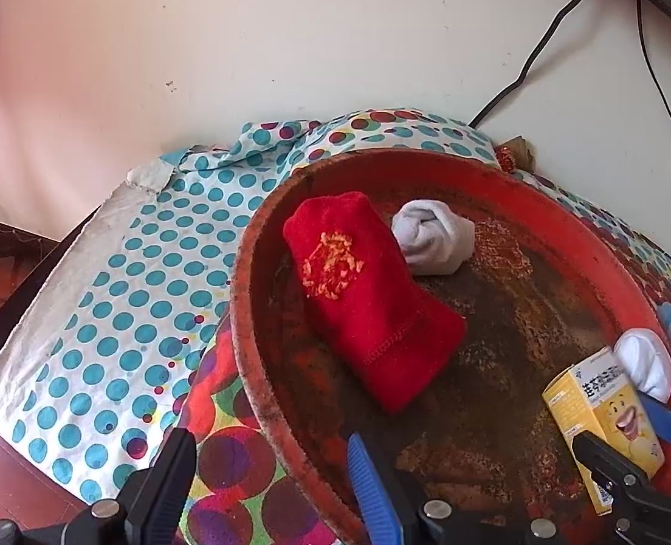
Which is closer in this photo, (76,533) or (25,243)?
(76,533)

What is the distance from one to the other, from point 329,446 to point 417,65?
434 millimetres

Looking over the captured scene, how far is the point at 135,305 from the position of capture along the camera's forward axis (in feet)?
1.191

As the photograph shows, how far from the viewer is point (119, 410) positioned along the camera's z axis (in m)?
0.278

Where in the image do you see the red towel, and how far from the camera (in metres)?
(368, 294), 0.159 metres

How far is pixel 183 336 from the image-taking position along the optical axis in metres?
0.347

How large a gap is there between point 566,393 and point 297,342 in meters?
0.155

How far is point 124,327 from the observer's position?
34.1cm

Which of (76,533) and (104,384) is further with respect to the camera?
(104,384)

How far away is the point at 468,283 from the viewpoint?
24.8cm

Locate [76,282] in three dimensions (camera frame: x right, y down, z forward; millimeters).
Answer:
(-308, 1, 372)

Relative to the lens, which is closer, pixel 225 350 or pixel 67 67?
pixel 225 350

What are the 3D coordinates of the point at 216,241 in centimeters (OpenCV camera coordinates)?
(-14.8, -4.1, 45.2)

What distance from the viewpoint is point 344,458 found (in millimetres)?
150

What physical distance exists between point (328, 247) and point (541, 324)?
172 millimetres

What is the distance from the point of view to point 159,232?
17.75 inches

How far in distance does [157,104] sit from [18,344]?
1.419 feet

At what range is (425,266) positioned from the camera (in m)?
0.228
